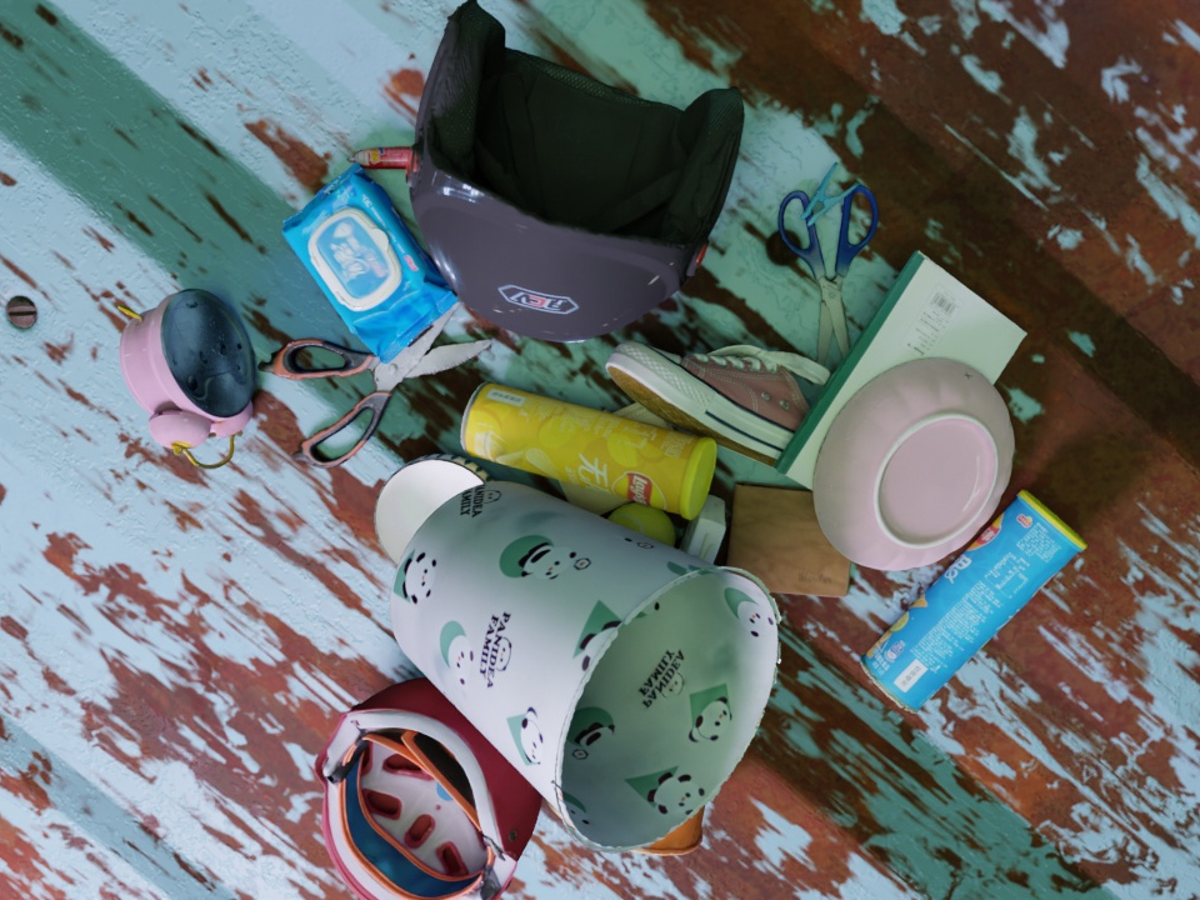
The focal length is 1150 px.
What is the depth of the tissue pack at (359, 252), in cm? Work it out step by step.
Edges: (318, 192), (420, 335)
Physical span parallel to the image plane ≈ 15.2 cm
Apparent span = √((420 − 318)² + (335 − 192)²) = 176 px
Depth = focal length × physical span / apparent span = 1150 × 15.2 / 176 = 99.3 cm
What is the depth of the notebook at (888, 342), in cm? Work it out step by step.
Edges: (952, 275), (808, 487)
Physical span parallel to the image plane ≈ 21.4 cm
Apparent span = √((952 − 808)² + (487 − 275)²) = 256 px
Depth = focal length × physical span / apparent span = 1150 × 21.4 / 256 = 96.1 cm
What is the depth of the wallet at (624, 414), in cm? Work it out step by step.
Edges: (657, 415), (574, 501)
Physical span parallel to the image plane ≈ 10.8 cm
Apparent span = √((657 − 574)² + (501 − 415)²) = 120 px
Depth = focal length × physical span / apparent span = 1150 × 10.8 / 120 = 103.5 cm
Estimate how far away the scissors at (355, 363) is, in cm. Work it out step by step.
Edges: (324, 467), (486, 339)
Physical span parallel to the image plane ≈ 18.8 cm
Apparent span = √((486 − 324)² + (467 − 339)²) = 206 px
Depth = focal length × physical span / apparent span = 1150 × 18.8 / 206 = 105.0 cm
